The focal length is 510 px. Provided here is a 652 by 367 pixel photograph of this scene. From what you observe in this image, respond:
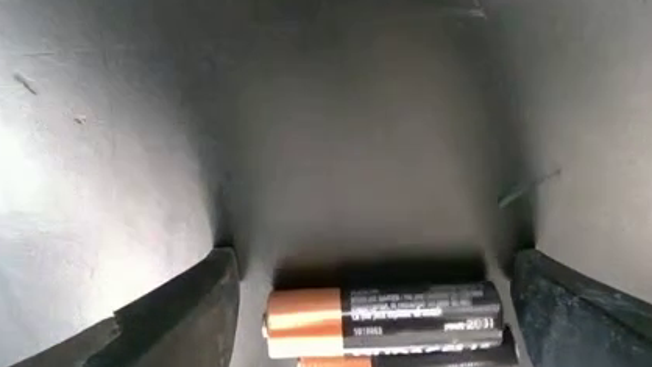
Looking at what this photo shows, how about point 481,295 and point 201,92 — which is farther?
point 481,295

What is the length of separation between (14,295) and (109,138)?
1.98 inches

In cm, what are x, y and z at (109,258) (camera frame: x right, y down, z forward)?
(-4.5, 1.5, 10.4)

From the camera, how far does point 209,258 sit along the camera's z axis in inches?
3.96

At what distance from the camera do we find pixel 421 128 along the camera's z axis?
0.089 m

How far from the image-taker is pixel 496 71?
0.083 m

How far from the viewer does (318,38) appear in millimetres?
78

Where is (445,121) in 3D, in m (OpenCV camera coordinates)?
(0.021, -0.011, 0.089)

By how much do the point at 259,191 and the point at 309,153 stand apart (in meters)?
0.013

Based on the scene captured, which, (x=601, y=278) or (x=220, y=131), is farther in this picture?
(x=601, y=278)

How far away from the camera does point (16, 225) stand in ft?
0.319

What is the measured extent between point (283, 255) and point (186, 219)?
2.1 centimetres

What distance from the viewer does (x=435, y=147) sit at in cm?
9.2

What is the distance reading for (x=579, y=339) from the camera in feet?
0.273

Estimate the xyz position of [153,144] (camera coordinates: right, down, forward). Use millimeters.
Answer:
(-30, -7, 88)

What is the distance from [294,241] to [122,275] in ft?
0.124

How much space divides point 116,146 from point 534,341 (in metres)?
0.087

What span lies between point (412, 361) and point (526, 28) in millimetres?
67

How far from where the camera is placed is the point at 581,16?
0.079 metres

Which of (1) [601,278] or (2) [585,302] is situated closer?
(2) [585,302]

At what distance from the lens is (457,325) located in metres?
0.101
